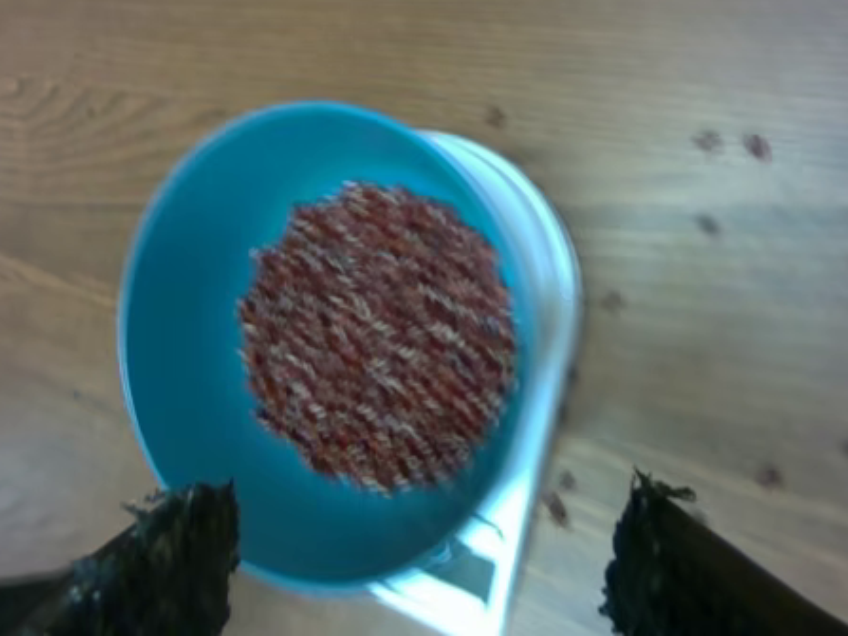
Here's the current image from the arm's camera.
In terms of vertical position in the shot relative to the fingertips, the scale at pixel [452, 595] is further down.
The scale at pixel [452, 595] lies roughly 22 cm from the fingertips.
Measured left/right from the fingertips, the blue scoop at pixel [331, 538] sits 4 cm to the left.
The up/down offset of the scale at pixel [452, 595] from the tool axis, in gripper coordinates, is 17 cm down.
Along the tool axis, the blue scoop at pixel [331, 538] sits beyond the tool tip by 10 cm.
